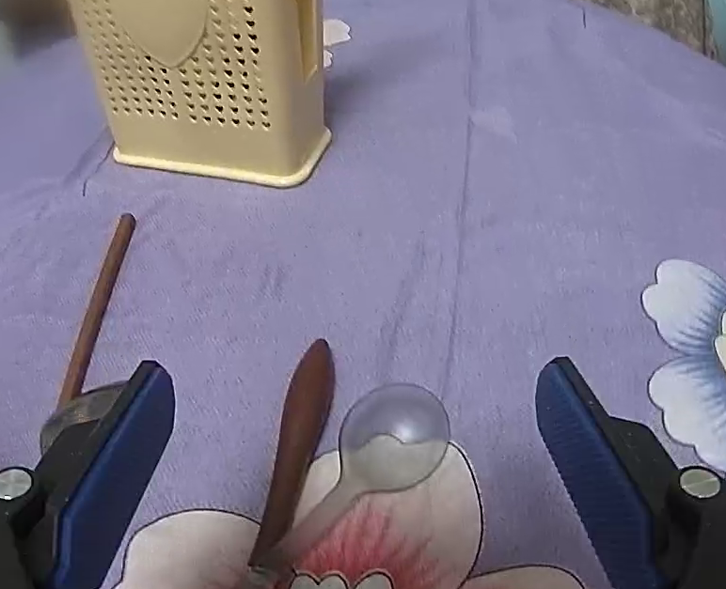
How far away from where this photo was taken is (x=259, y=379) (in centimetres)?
22.3

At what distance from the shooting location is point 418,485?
191 mm

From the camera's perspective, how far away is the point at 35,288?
0.840 feet

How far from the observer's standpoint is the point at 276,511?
0.593ft

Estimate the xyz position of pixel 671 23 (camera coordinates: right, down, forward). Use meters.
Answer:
(0.475, -0.395, 0.714)

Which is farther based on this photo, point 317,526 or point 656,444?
point 317,526

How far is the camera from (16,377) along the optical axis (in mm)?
220

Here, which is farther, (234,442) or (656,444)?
(234,442)

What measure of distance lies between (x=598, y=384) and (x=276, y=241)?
0.529 feet

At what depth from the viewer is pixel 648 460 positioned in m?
0.083

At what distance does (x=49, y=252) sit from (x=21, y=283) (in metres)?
0.025

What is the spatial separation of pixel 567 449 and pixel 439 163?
0.778 ft

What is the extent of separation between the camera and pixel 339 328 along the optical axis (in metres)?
0.241

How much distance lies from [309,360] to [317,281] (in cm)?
5.2

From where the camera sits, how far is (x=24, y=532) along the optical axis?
67mm

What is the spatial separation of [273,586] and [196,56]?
238 mm

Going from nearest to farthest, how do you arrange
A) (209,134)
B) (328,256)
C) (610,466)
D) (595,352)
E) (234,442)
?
(610,466)
(234,442)
(595,352)
(328,256)
(209,134)

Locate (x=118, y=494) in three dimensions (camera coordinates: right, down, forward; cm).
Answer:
(-4.0, 3.4, 8.6)

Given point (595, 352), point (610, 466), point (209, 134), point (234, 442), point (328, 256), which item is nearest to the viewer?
point (610, 466)

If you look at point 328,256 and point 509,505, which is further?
point 328,256

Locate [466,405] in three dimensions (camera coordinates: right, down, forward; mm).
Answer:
(39, 42, 213)

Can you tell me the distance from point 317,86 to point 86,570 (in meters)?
0.279

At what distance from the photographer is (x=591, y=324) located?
0.771 ft
